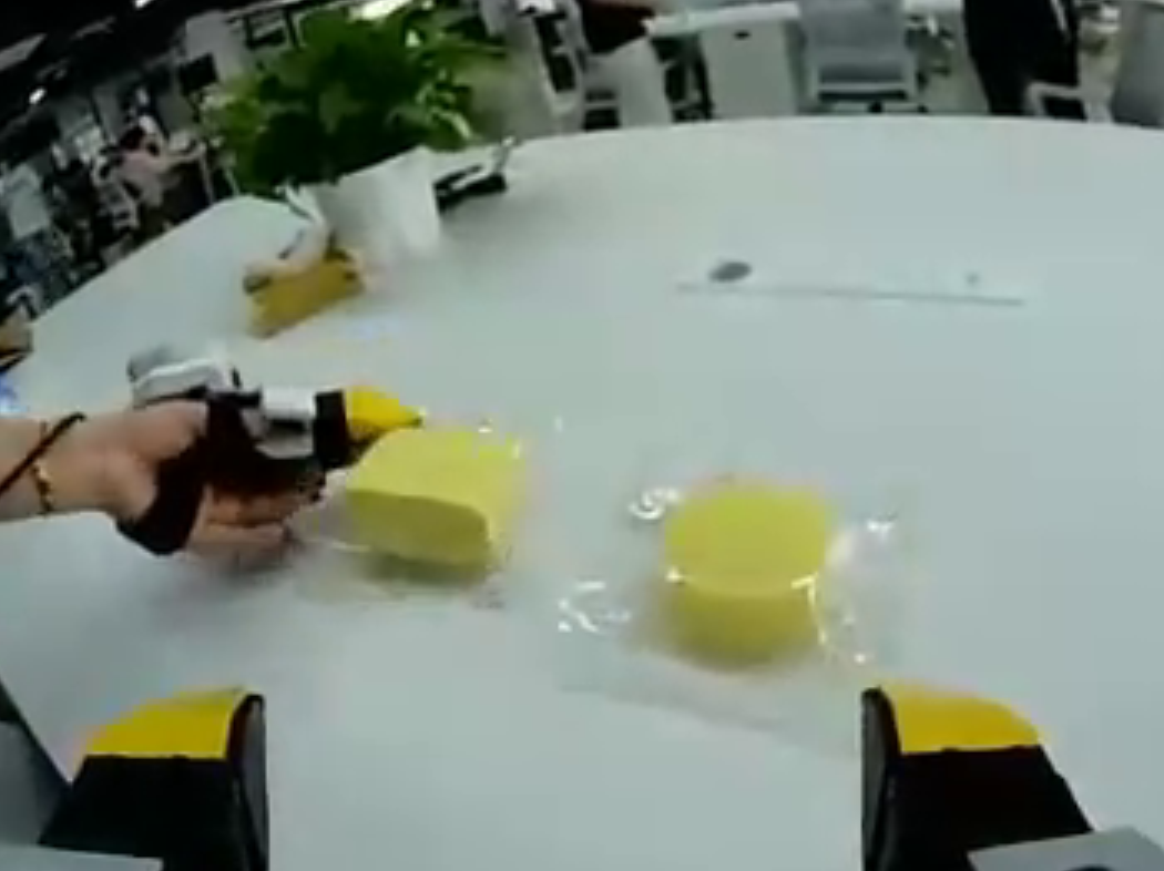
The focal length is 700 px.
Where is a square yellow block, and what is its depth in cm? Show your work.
Position in the image: (437, 490)
Endpoints: (347, 498), (520, 498)
Apparent span = 520 - 347 = 173 px
Physical span ≈ 9.5 cm
Depth = focal length · physical span / apparent span = 700 · 9.5 / 173 = 38.4 cm
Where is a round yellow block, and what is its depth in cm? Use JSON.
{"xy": [746, 546], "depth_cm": 28.4}
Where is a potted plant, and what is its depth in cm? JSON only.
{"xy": [340, 91], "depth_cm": 65.7}
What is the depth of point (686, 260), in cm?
63.9
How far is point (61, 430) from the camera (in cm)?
31.5
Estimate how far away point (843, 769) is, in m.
0.223
